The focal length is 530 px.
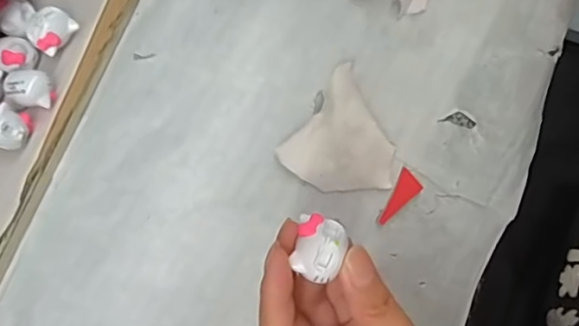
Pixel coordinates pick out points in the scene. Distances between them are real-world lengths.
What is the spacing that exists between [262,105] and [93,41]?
105 millimetres

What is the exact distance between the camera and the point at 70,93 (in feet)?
1.04

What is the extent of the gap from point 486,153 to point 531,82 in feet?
0.18

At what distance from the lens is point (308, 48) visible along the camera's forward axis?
32.7 cm

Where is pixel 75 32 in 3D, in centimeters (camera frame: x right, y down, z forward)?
(-12.4, -7.6, 31.6)

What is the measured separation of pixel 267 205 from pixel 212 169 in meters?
0.04

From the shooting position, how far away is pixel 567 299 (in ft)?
0.97

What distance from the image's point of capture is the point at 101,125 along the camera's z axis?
0.33m

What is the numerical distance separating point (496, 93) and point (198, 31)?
188 millimetres

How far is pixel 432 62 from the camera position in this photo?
1.053ft

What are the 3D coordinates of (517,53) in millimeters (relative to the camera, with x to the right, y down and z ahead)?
(141, -68, 320)

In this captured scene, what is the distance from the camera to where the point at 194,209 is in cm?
31.8

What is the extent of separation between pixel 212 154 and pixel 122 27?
0.10 metres

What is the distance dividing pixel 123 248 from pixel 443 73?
0.710 ft

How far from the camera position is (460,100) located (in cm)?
31.8

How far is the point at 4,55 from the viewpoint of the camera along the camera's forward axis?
30.6 cm

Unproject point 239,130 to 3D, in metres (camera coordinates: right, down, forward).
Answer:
(-0.029, -0.020, 0.324)

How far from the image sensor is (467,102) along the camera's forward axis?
0.32 metres
